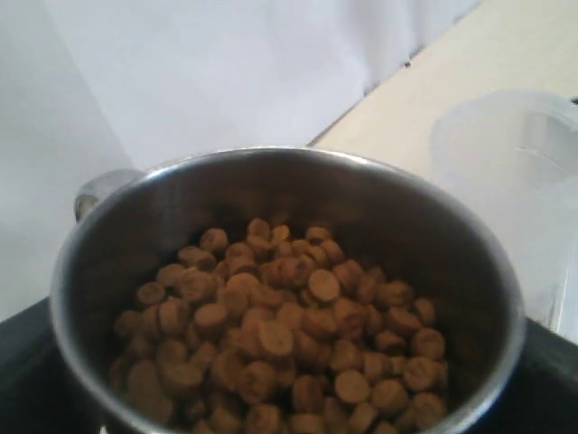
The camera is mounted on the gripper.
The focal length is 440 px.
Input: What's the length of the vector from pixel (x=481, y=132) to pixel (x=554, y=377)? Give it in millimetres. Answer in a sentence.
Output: They're about 207 mm apart.
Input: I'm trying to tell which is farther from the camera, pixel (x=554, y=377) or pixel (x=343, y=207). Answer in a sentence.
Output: I'd go with pixel (x=343, y=207).
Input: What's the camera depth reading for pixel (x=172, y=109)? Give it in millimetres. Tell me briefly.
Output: Roughly 390 mm.
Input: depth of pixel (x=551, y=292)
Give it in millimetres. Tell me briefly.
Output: Depth: 268 mm.
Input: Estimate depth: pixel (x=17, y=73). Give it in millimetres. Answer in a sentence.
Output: Pixel (x=17, y=73) sits about 300 mm away.
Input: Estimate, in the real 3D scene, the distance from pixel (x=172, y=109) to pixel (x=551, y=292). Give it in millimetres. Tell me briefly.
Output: ~315 mm
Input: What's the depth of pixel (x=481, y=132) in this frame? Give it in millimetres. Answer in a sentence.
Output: It's 251 mm away.
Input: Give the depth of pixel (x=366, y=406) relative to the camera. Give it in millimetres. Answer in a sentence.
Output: It's roughly 56 mm from the lens.
